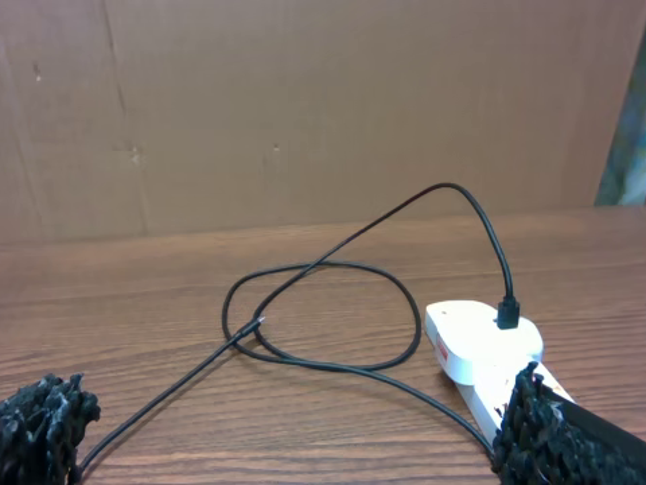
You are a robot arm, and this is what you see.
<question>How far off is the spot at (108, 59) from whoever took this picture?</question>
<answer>approx. 52.2 centimetres</answer>
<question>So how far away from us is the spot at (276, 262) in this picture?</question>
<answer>approx. 53.3 centimetres</answer>
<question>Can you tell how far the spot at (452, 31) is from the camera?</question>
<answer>approx. 55.3 centimetres</answer>
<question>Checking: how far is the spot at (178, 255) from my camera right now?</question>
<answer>approx. 55.6 centimetres</answer>
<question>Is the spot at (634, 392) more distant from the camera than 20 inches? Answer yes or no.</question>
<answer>no</answer>
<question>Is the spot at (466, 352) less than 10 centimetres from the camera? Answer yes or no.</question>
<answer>no</answer>
